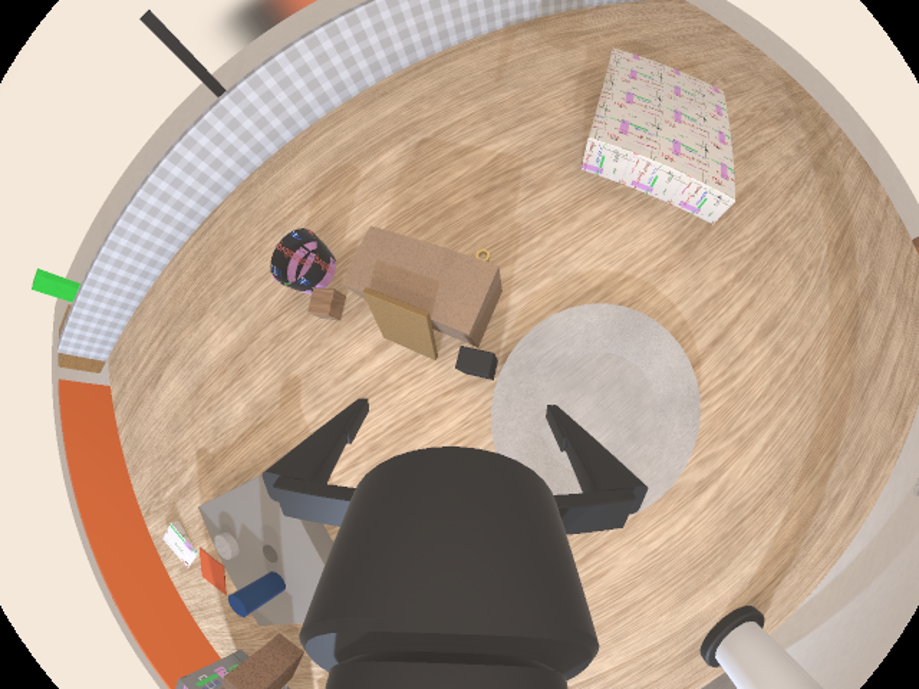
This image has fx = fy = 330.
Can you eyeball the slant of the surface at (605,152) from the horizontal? 89 degrees
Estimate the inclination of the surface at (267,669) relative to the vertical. 0 degrees
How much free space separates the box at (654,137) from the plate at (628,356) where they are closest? 14.6 centimeters
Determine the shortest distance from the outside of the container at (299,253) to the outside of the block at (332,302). 0.5 centimeters
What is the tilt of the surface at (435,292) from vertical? 90 degrees
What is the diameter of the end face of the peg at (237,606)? 2.7 centimeters
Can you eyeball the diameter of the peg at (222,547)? 3.2 centimeters
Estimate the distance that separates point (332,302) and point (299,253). 9.4 centimeters
